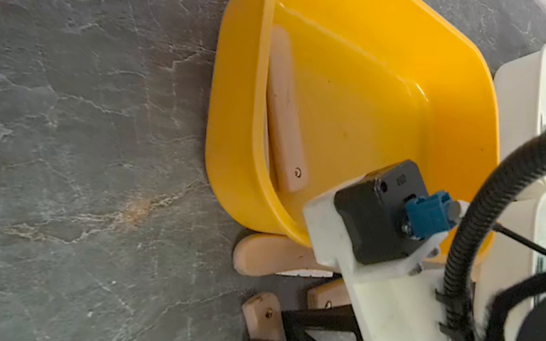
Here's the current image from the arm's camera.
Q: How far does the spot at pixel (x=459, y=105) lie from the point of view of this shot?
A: 15.2 inches
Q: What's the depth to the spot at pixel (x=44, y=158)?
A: 8.8 inches
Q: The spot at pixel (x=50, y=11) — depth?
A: 9.1 inches
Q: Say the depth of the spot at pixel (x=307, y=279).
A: 12.2 inches
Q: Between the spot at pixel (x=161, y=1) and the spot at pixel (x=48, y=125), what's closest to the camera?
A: The spot at pixel (x=48, y=125)
